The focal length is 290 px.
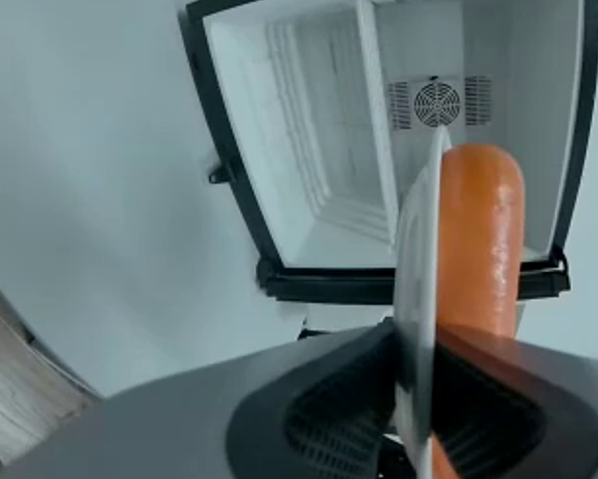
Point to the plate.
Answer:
(411,262)

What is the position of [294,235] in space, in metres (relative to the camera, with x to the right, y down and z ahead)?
(-0.009, -0.006, 0.513)

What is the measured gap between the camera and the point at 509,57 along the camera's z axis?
332mm

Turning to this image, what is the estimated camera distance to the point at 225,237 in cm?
44.7

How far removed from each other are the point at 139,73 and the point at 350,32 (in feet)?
1.072

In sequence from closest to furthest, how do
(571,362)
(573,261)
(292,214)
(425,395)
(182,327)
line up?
1. (571,362)
2. (425,395)
3. (182,327)
4. (292,214)
5. (573,261)

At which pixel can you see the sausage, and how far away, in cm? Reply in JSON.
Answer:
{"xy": [479, 243], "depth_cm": 10.4}

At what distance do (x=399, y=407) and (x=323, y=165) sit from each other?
531mm

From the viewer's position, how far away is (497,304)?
0.340 ft

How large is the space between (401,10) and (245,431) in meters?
0.521

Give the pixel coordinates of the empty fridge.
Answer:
[364, 126]

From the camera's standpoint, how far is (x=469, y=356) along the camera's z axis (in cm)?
7.4

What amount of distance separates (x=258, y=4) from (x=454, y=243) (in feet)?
1.034

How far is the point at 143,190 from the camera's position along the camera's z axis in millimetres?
324

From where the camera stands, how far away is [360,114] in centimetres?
50.0

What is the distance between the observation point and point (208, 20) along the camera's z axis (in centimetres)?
29.8

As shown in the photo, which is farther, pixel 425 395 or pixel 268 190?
pixel 268 190

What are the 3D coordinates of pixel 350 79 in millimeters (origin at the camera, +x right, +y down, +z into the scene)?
(78, -280, 466)

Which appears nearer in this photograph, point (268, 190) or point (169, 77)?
point (169, 77)

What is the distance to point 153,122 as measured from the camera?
32.3 centimetres
